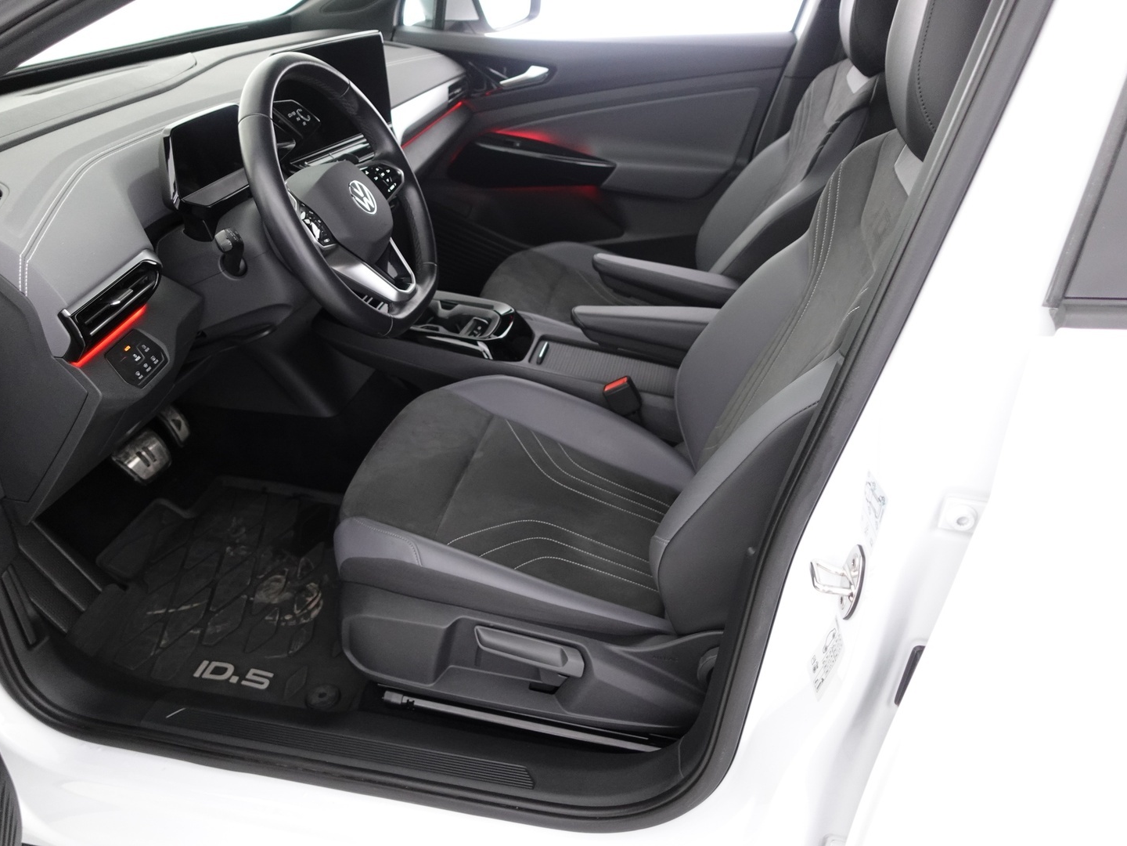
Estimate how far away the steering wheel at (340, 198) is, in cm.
109.9
